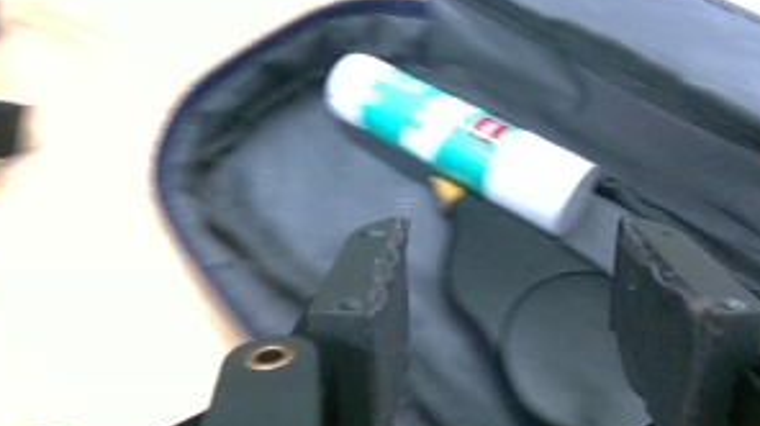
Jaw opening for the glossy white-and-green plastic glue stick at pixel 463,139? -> 2.4 centimetres
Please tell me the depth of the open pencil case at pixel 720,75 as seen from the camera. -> 16.3 centimetres
